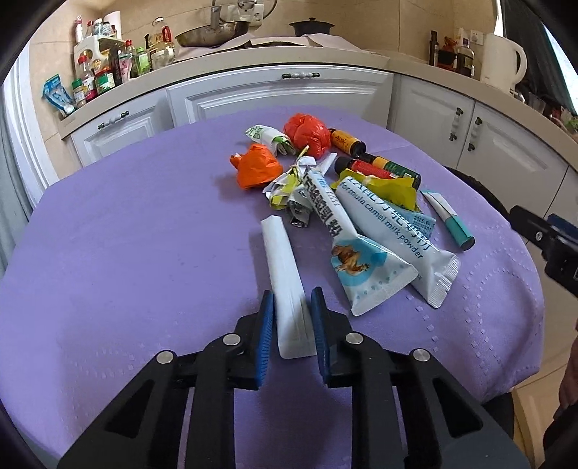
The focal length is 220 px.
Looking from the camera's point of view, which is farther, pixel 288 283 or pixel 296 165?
pixel 296 165

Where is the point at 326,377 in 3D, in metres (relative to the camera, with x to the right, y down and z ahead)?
(0.012, 0.046, 0.064)

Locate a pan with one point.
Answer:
[213, 32]

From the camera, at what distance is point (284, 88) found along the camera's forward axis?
54.5cm

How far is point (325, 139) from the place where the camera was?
23.0cm

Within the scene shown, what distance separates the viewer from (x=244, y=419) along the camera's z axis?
7.9 centimetres

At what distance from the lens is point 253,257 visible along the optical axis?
0.481ft

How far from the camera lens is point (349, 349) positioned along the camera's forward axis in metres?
0.072

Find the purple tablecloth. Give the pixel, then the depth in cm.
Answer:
[126, 235], 16.6 cm

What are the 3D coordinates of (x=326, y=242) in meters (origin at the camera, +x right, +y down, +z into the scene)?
(0.024, 0.000, 0.154)

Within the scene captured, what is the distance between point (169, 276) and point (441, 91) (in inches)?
32.56

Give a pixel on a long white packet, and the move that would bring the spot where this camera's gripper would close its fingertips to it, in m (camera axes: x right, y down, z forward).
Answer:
[280,260], offset (-0.007, -0.024, -0.002)

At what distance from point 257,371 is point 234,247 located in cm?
10.0

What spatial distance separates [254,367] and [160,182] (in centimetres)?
24.8

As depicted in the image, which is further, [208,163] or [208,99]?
[208,99]

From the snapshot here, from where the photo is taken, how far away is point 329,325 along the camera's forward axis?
0.284ft

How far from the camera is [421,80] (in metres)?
0.508

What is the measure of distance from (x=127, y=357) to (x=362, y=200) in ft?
0.586

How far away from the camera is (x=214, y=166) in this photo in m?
0.241
